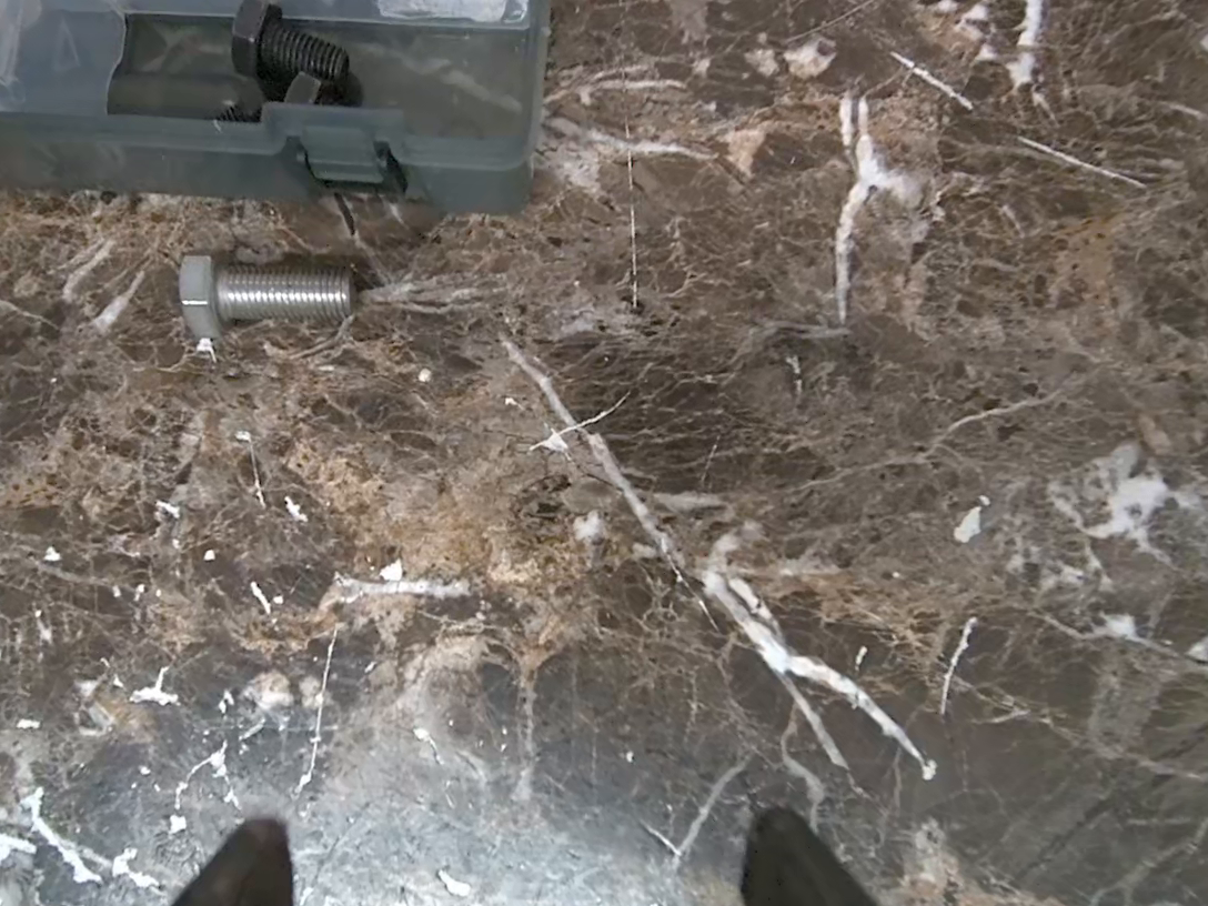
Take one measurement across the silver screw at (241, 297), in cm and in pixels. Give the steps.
Real size ≈ 5.1 cm
Edges: (180, 297), (354, 297)
Size in pixels = 354 - 180 = 174 px
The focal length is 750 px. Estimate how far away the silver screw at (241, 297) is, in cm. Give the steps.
Depth = focal length * real size / size in pixels = 750 * 5.1 / 174 = 22.0 cm
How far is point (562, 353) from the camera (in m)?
0.238
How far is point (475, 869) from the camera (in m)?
0.219
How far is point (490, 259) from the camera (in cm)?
24.4
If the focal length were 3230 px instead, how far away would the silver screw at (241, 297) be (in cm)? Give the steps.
Depth = focal length * real size / size in pixels = 3230 * 5.1 / 174 = 94.7 cm
